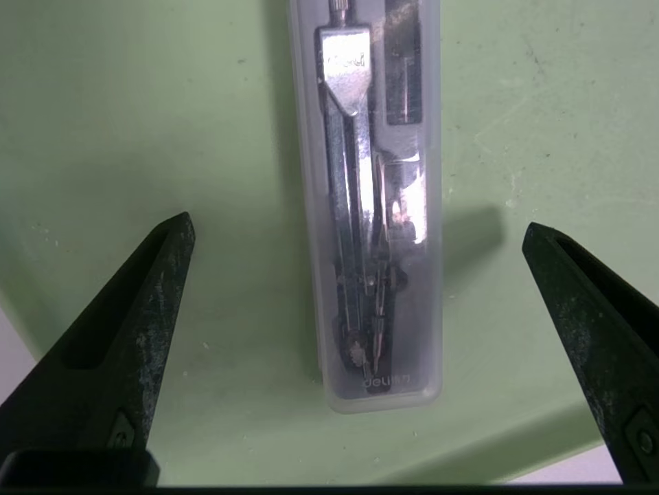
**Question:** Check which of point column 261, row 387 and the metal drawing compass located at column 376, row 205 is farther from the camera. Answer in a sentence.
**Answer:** My answer is point column 261, row 387.

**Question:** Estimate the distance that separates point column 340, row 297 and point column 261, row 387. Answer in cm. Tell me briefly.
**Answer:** About 4.3 cm.

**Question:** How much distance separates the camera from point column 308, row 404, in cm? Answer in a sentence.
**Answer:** The camera is 14.3 cm from point column 308, row 404.

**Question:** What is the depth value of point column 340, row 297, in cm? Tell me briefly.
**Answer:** Maybe 12.1 cm.

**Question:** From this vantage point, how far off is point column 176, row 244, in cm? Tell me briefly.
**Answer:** Somewhere near 10.7 cm.

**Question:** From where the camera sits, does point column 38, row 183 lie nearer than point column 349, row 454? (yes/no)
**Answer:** yes

